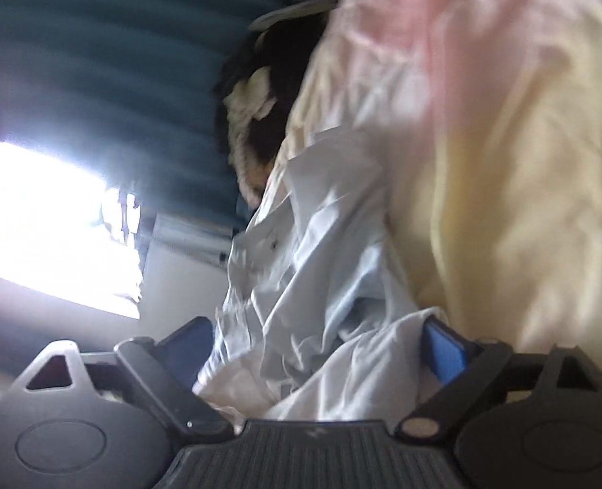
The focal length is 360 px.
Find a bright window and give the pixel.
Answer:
[43, 224]

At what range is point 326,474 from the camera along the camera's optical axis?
4.7cm

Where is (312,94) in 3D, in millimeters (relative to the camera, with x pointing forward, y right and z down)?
(486, 15, -215)

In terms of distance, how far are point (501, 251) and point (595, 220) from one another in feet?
0.176

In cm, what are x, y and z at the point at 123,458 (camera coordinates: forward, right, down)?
(4.5, -2.9, 3.5)

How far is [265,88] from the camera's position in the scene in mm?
1088

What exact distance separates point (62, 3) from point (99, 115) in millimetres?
600

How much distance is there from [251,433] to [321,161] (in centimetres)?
26.7

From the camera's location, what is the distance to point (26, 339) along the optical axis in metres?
1.659

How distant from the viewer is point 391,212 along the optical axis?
0.896ft

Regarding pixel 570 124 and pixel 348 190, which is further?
pixel 348 190

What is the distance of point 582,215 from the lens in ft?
0.395

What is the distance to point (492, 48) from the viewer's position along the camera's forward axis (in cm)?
19.2

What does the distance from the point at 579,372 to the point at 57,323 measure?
227.9 centimetres

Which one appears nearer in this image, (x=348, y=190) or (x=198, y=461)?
(x=198, y=461)

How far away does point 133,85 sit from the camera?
52.33 inches

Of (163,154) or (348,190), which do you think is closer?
(348,190)

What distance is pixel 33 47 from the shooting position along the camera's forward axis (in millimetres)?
1103
